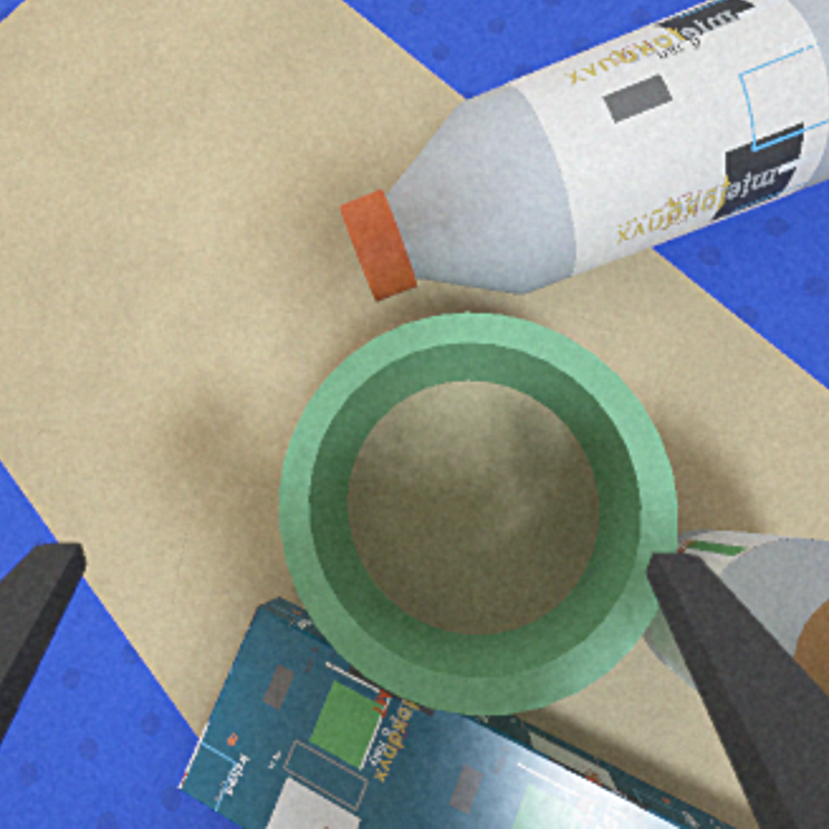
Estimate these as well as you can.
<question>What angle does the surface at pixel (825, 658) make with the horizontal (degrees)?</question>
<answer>90°</answer>
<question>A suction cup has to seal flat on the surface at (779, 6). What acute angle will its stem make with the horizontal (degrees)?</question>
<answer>74°</answer>
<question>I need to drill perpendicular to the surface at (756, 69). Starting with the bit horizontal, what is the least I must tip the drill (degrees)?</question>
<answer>77°</answer>
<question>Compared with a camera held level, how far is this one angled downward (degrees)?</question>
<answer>80°</answer>
